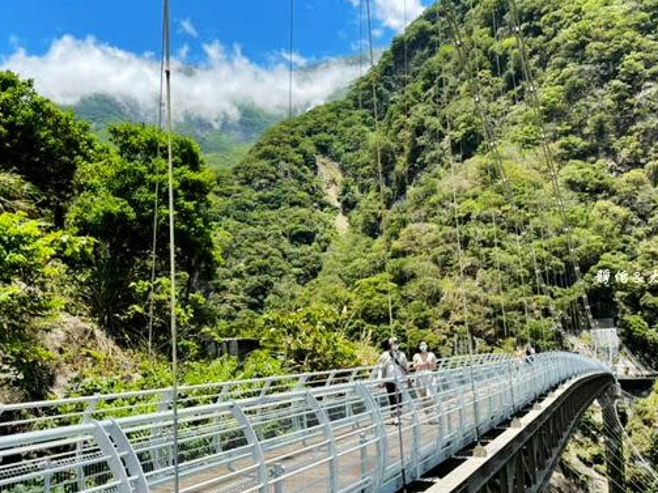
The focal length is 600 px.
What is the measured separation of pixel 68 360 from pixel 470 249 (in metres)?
46.9

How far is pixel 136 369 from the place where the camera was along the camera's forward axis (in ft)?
46.4

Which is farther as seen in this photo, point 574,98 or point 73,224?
point 574,98

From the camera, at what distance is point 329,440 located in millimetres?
4019

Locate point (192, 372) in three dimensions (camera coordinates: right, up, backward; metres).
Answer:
(-3.06, -2.83, -13.30)

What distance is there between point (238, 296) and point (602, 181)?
40.9m

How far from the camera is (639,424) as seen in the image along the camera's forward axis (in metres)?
39.5

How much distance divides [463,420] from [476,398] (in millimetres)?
1155

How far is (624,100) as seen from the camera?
2860 inches

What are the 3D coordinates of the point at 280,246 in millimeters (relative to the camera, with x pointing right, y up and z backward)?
(-5806, -40, -71695)

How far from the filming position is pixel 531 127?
78.6 metres

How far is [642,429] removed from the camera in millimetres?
39204

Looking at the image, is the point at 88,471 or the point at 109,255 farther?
the point at 109,255

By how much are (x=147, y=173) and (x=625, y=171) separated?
206 ft

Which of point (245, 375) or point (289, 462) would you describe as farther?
point (245, 375)

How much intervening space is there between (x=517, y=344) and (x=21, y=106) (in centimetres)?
3955

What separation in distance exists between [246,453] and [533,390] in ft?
38.1

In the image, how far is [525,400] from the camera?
12.4 m

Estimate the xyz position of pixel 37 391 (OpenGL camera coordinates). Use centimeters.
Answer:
(-545, -271, -1090)

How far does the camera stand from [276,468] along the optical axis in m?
3.61

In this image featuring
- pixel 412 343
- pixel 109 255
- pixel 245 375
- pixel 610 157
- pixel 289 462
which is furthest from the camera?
pixel 610 157

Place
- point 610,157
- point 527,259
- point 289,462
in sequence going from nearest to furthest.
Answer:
point 289,462, point 527,259, point 610,157

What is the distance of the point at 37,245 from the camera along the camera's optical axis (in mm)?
8263
